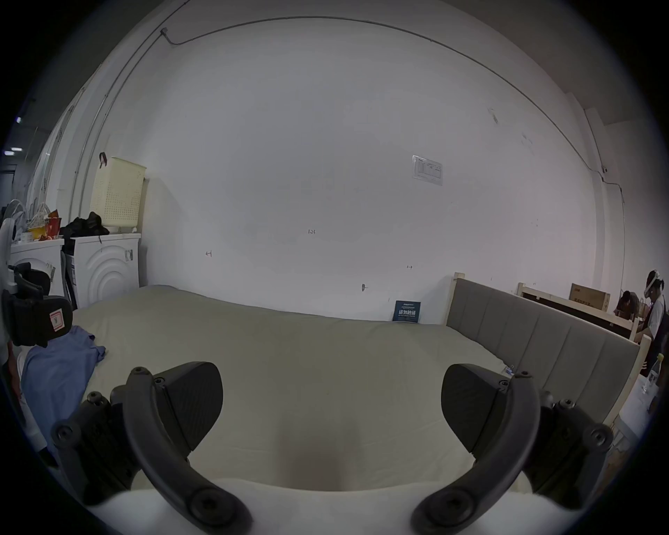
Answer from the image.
What depth would a depth sensor at the camera report for the spot at pixel 368,231? Use a full sentence. -> From the lens, the spot at pixel 368,231 is about 1.110 m away.
Depth-wise, which is further back, the spot at pixel 486,346 or the spot at pixel 278,307? Use a full sentence. -> Of the pair the spot at pixel 486,346 and the spot at pixel 278,307, the one farther out is the spot at pixel 278,307.
From this vantage point, how far off is the spot at pixel 201,122? Use a full sentence. -> The spot at pixel 201,122 lies at roughly 0.947 m from the camera.
Say how far the spot at pixel 201,122 is from the spot at pixel 433,117. Use a full sentence. -> Measured point to point, the spot at pixel 201,122 and the spot at pixel 433,117 are 1.663 m apart.
If I'm looking through this camera, how far away is the spot at pixel 178,224? Use a full sentence. -> Looking through the camera, the spot at pixel 178,224 is about 1.036 m away.
What's the range from the camera to the spot at pixel 502,249? Use a full sentence. -> From where the picture was taken, the spot at pixel 502,249 is about 1.175 m away.
